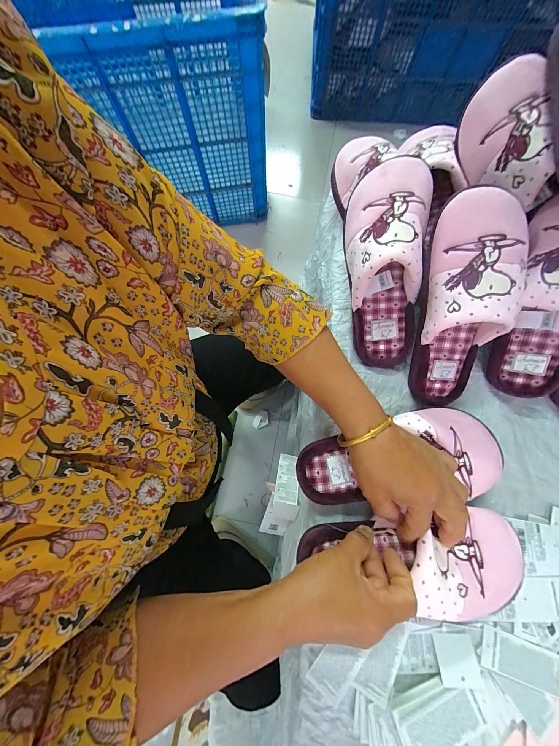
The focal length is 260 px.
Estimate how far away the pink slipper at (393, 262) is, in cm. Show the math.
Edges: (395, 156), (369, 365)
Physical size across the line of sight ≈ 25.8 cm
Size in the image = √((395 - 369)² + (365 - 156)²) = 211 px
Distance = focal length × physical size / size in the image = 260 × 25.8 / 211 = 31.8 cm
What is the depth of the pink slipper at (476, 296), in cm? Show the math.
Edges: (487, 186), (448, 404)
Physical size across the line of sight ≈ 25.1 cm
Size in the image = √((487 - 448)² + (404 - 186)²) = 221 px
Distance = focal length × physical size / size in the image = 260 × 25.1 / 221 = 29.5 cm
